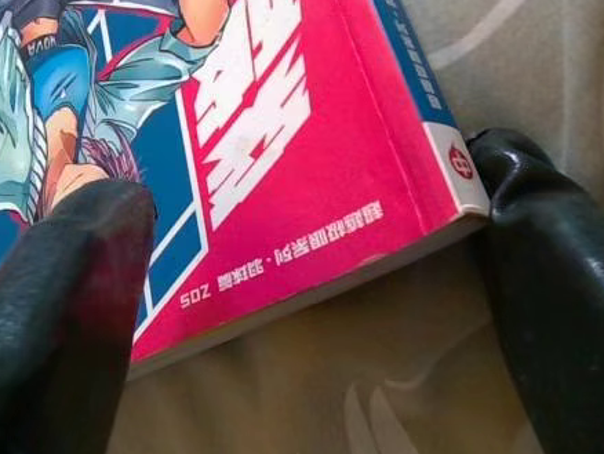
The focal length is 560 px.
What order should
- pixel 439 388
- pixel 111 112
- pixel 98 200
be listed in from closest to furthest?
1. pixel 98 200
2. pixel 439 388
3. pixel 111 112

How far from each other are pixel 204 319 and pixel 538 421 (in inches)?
2.51

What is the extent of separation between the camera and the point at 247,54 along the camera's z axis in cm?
11.6

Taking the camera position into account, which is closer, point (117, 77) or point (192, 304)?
point (192, 304)

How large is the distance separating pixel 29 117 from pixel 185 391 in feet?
0.305

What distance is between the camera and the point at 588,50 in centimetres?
8.3

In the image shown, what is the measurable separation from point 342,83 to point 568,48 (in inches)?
1.45

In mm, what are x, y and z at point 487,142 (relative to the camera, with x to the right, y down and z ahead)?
(30, -14, 88)

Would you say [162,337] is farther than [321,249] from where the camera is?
Yes

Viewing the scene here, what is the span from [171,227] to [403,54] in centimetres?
6.3

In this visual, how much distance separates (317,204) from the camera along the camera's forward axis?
96 millimetres

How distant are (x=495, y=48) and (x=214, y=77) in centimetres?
6.2

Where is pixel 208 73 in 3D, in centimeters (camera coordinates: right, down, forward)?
(-2.2, -3.5, 12.5)

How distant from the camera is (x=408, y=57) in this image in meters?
0.092

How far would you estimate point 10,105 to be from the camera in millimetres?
168

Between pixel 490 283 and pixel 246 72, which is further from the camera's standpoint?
pixel 246 72

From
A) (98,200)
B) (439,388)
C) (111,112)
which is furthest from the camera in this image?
(111,112)

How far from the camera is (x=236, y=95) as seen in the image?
117mm

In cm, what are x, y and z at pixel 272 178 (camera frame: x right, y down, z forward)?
(-0.6, -0.9, 10.6)

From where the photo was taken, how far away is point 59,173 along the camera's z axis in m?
0.150

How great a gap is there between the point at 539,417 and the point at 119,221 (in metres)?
0.065

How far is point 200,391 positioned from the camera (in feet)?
0.449

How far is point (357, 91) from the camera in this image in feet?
0.306
